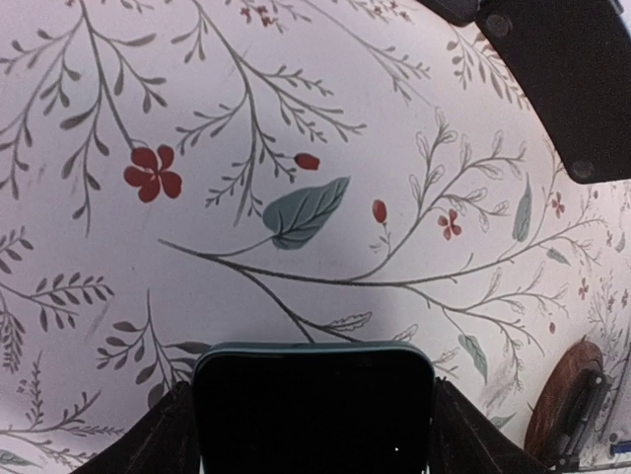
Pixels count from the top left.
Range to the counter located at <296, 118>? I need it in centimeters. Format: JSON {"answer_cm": 10.8}
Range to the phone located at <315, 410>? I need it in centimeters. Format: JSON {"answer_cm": 9.0}
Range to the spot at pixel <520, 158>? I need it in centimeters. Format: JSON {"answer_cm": 14.3}
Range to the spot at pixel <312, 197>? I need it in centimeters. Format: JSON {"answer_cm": 10.9}
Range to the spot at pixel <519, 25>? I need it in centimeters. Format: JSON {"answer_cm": 11.9}
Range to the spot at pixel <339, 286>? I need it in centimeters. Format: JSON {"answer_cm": 11.2}
